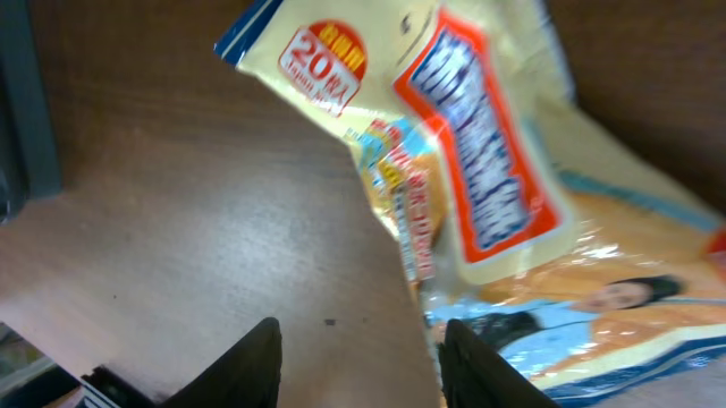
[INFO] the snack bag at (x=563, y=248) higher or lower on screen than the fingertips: higher
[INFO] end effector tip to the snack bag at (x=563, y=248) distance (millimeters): 67
